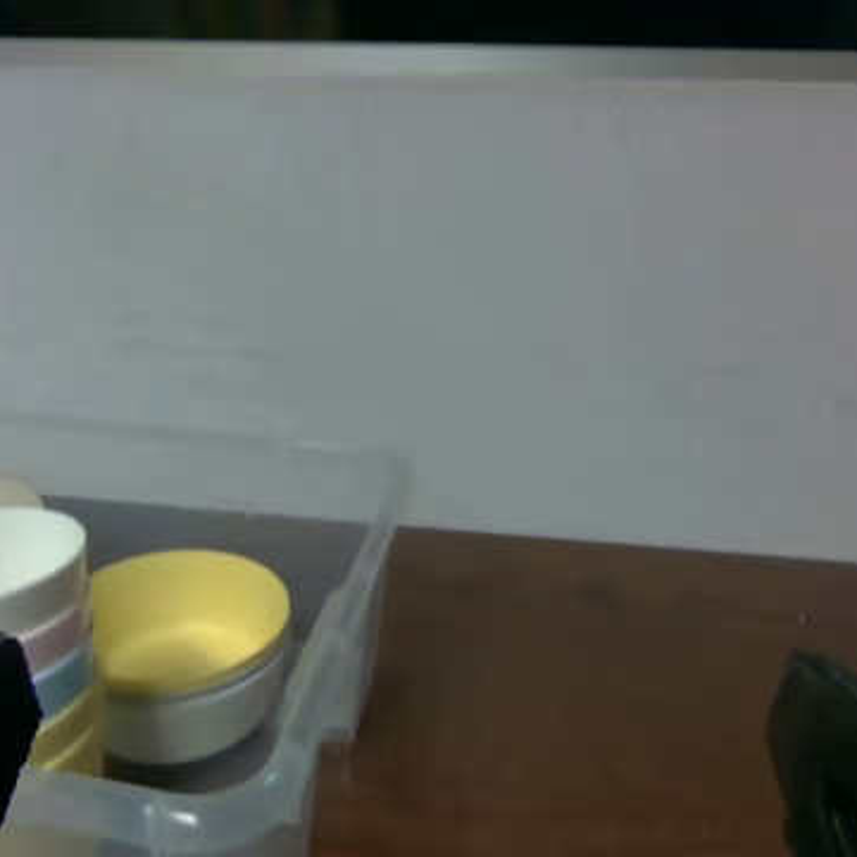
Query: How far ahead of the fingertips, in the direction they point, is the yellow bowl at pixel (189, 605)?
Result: About 29.0 centimeters
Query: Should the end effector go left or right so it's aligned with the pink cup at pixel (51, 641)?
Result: Left
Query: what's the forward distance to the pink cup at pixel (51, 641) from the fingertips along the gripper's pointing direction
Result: About 12.2 centimeters
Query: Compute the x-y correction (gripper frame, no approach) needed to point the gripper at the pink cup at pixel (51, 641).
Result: 10.9 centimeters to the left, then 9.4 centimeters down
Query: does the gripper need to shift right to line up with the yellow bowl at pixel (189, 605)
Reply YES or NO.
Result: NO
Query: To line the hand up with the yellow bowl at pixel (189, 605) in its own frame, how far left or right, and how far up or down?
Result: 11.8 centimeters to the left, then 20.9 centimeters down
